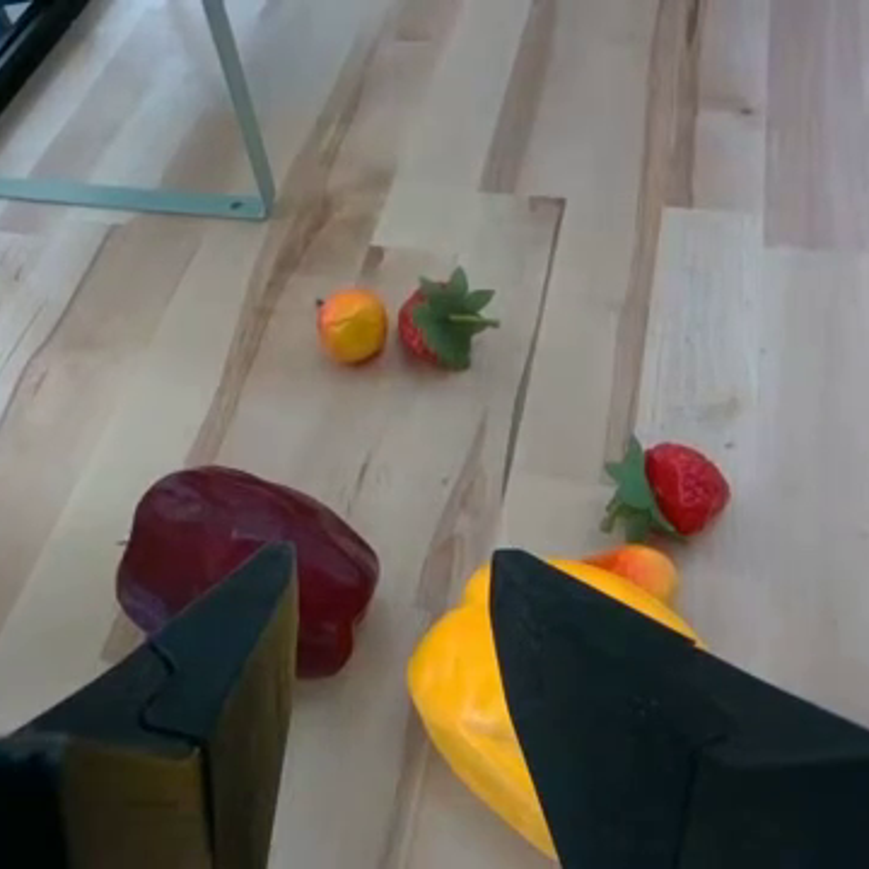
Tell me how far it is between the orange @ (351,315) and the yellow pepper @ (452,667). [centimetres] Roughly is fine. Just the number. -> 16
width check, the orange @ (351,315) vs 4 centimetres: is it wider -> No.
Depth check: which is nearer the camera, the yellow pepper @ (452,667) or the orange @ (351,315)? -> yellow pepper
